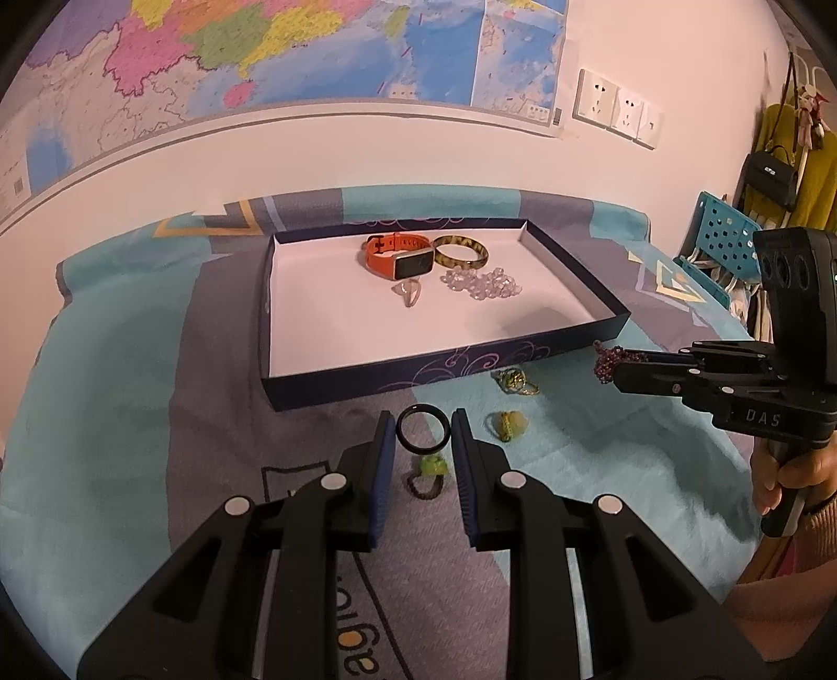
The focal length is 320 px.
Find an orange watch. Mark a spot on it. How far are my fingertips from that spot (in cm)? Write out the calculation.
Where the fingertips would meet: at (420, 421), depth ≈ 13.1 cm
Orange watch: at (414, 263), depth ≈ 28.4 cm
Forward = object depth − fingertip depth = 28.4 − 13.1 = 15.3 cm
Right of the fingertips ≈ -0.6 cm
Down from the fingertips ≈ -10.2 cm
Straight-line distance = √(forward² + right² + down²) = √(15.3² + (-0.6)² + (-10.2)²) = 18.4 cm
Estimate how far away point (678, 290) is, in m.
0.366
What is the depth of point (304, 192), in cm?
33.5
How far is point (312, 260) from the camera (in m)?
0.302
